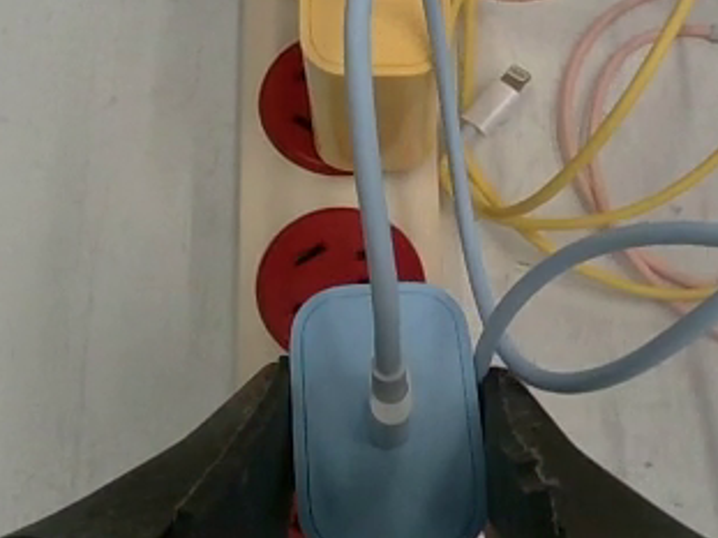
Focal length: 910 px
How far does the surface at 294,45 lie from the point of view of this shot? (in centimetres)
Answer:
21.6
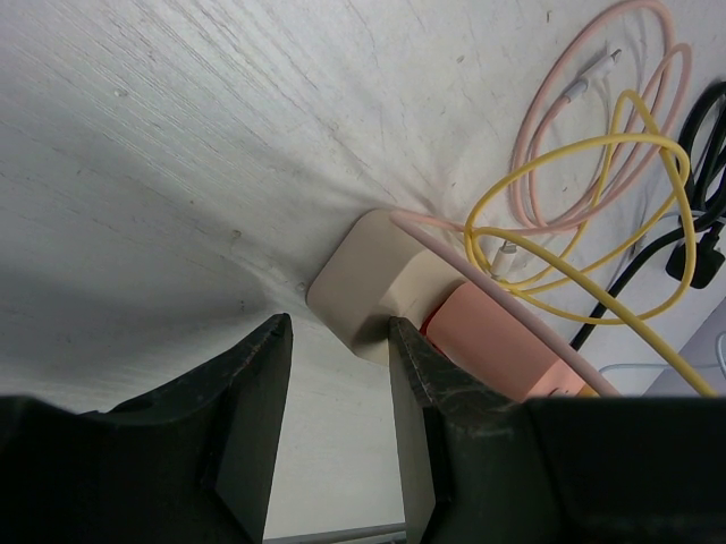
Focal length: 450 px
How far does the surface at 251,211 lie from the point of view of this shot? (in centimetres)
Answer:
13.0
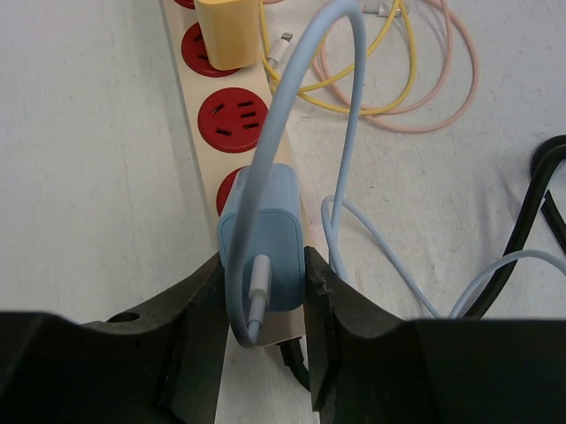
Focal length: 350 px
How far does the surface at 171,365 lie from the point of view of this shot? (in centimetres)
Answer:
6.6
